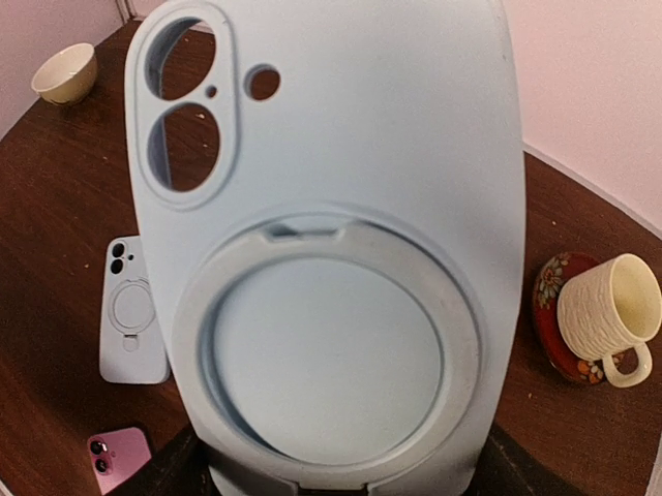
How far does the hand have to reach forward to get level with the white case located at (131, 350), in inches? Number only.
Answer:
6.1
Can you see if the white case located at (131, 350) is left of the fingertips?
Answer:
yes
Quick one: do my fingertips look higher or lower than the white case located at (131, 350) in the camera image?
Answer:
lower
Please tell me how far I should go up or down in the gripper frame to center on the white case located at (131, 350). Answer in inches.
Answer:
4.6 down
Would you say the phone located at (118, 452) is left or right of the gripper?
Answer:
left
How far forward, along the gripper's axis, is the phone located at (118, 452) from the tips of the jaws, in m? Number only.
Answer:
0.082
